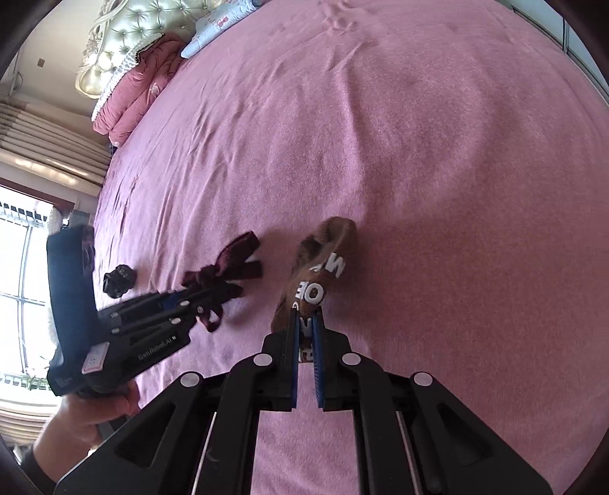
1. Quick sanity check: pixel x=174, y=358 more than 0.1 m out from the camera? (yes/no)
yes
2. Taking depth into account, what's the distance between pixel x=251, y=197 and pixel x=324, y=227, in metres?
0.11 m
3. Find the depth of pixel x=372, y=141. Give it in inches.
6 in
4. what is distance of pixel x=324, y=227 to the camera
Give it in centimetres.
14 cm
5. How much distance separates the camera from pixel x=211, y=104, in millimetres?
350 mm
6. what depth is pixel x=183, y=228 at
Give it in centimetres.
29 cm
